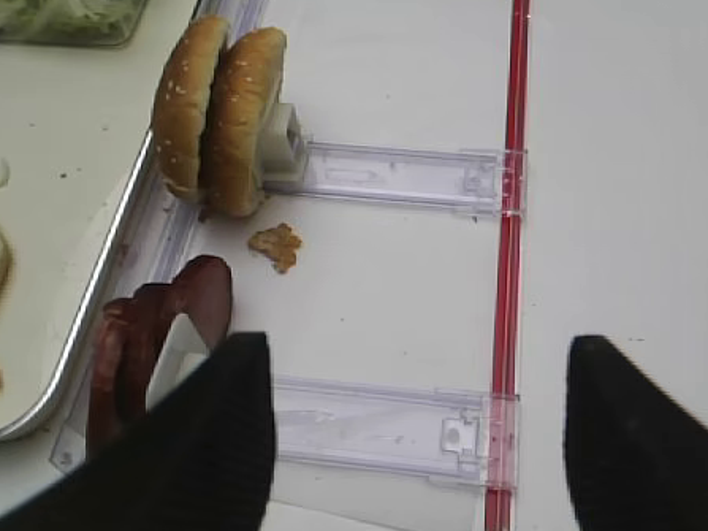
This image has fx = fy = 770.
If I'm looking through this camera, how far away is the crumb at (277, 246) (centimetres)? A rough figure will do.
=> 38 cm
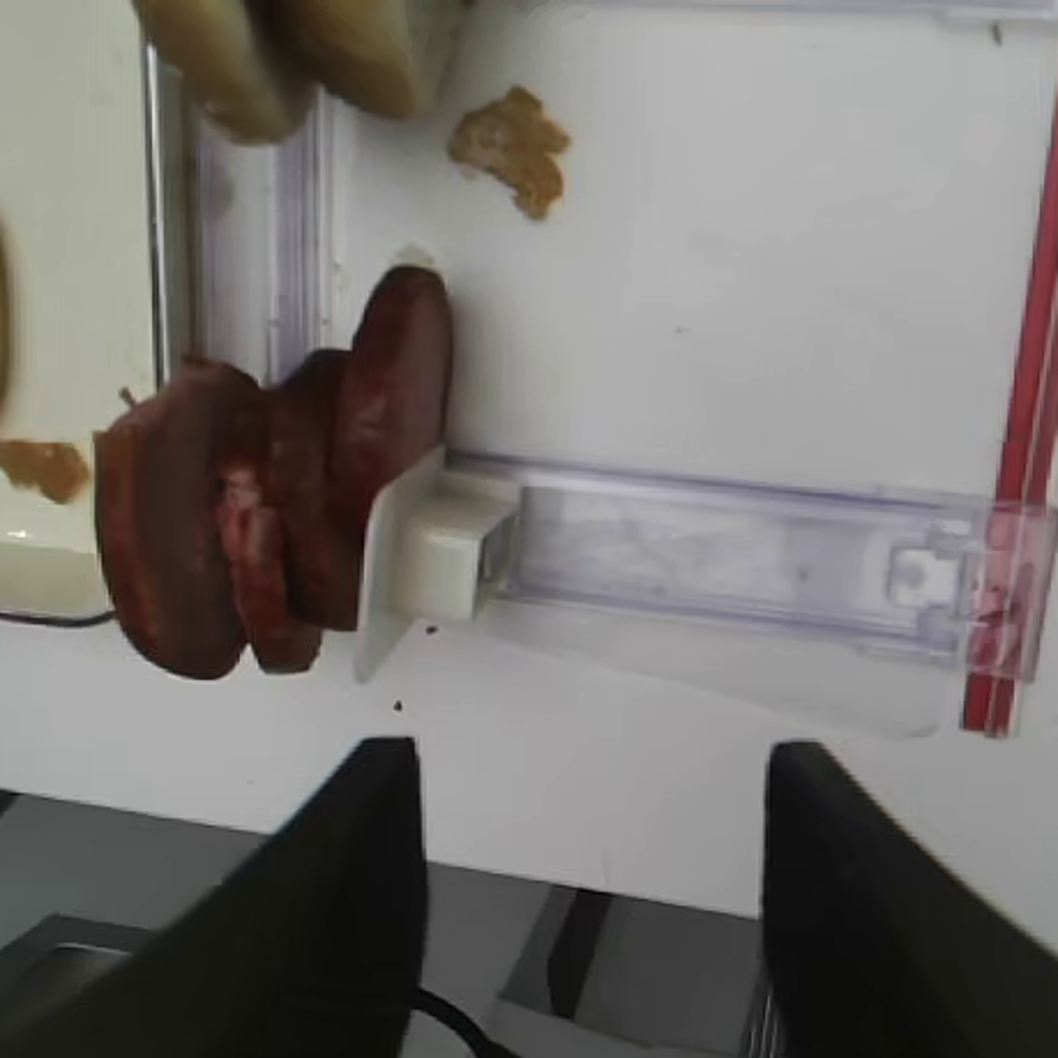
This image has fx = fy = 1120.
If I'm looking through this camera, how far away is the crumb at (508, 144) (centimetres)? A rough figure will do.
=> 24 cm
